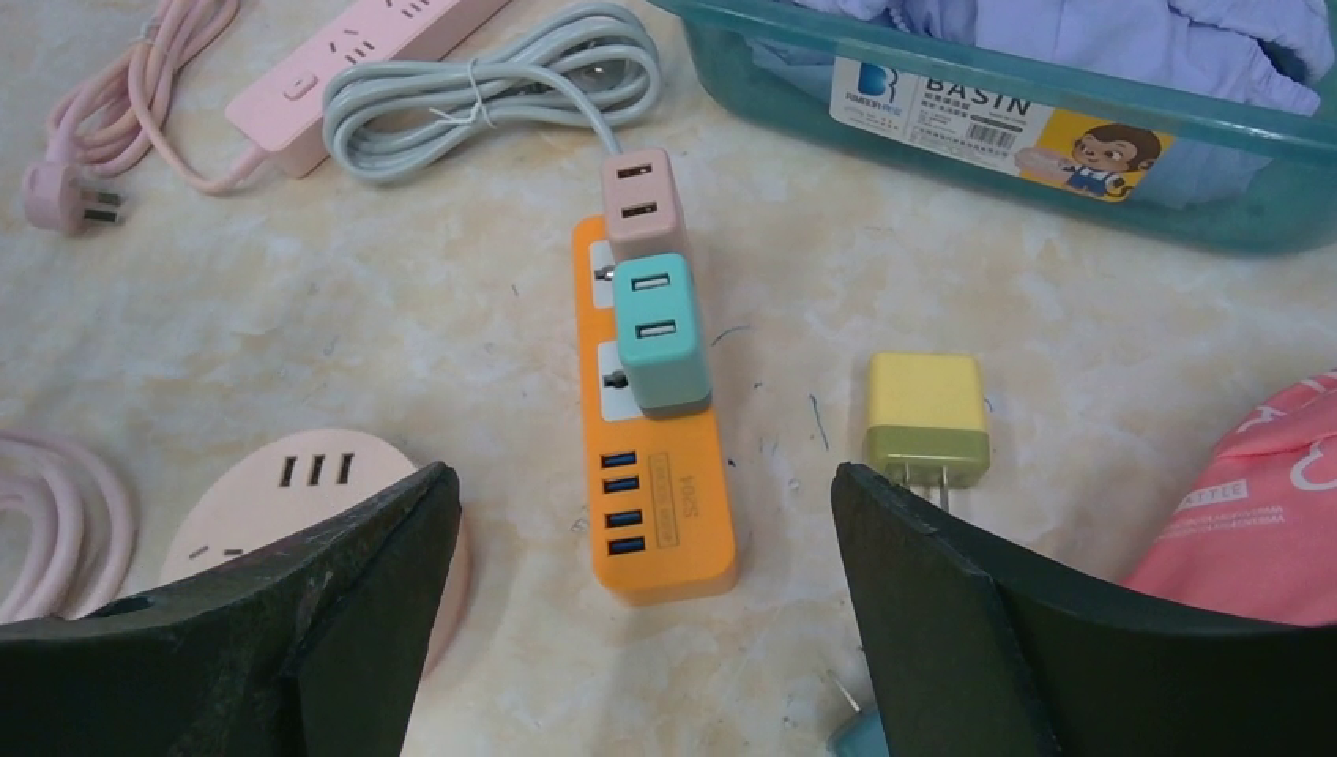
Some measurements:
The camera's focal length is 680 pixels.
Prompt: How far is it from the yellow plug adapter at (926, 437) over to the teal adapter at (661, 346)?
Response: The distance is about 10.1 cm.

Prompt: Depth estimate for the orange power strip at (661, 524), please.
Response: It's roughly 23.2 cm from the lens.

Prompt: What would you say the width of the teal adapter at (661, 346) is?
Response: Roughly 2.6 cm.

